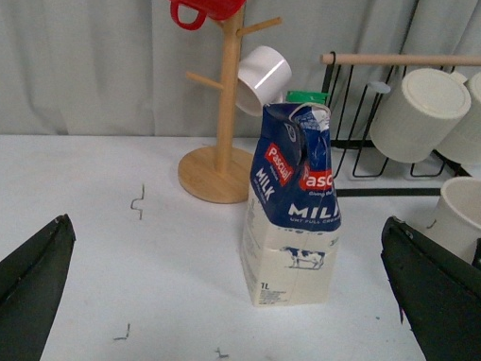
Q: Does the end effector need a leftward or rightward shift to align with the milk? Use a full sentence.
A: With respect to the fingers, the milk is located on the right.
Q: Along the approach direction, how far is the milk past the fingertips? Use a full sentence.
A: The approach depth from the fingertips to the milk is about 15.5cm.
